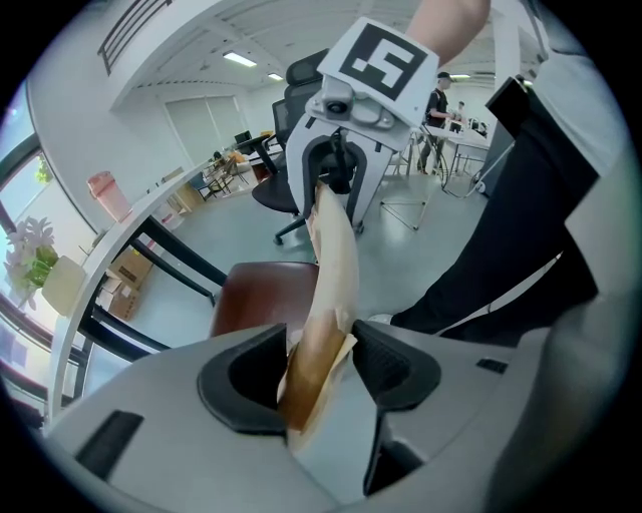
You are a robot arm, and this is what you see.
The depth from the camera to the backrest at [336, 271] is 9.6cm.
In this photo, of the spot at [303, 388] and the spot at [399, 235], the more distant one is the spot at [399, 235].
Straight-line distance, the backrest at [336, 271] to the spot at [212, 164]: 459.2cm.
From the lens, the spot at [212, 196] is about 290.8cm away.
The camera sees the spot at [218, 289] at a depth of 102.4cm.
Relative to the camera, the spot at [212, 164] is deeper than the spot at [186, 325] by 221.4cm.
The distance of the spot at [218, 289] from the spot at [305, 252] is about 73.9cm.
